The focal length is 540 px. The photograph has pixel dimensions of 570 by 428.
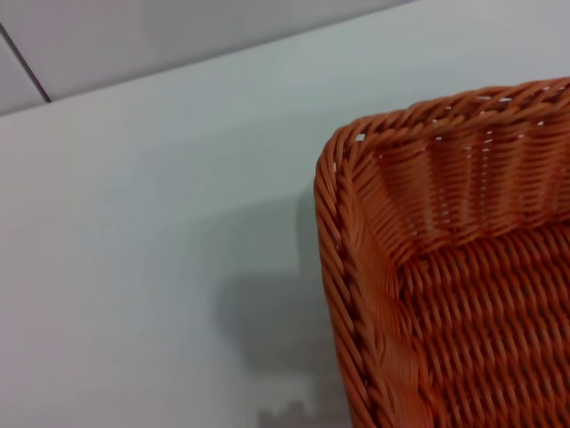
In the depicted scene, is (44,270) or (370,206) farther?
(44,270)

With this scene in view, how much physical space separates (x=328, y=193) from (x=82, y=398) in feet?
0.57

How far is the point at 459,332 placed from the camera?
27.9cm

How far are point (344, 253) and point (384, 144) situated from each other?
0.06 meters

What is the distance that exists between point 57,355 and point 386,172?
0.20 metres

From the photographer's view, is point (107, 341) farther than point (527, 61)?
No

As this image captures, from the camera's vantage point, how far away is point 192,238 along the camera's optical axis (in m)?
0.33

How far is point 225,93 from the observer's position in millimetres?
387

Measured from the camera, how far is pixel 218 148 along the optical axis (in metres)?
0.36

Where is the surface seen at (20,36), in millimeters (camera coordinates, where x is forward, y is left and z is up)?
(343, 162, 113)

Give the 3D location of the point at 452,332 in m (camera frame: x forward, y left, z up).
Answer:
(0.282, -0.090, -0.060)

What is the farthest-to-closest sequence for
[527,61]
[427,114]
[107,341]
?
[527,61] > [107,341] > [427,114]

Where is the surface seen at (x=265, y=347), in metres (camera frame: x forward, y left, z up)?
(0.293, 0.007, -0.071)

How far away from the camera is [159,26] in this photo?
372 millimetres

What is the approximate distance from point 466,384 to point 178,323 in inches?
6.06

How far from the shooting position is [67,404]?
0.946 ft

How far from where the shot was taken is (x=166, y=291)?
315mm

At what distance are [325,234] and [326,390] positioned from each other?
0.328 feet

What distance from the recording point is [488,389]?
0.26 meters

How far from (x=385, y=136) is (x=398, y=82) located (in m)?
0.15

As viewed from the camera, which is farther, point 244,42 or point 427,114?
point 244,42

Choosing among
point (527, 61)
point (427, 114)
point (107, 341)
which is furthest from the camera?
point (527, 61)

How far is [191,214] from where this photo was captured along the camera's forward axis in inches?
13.35
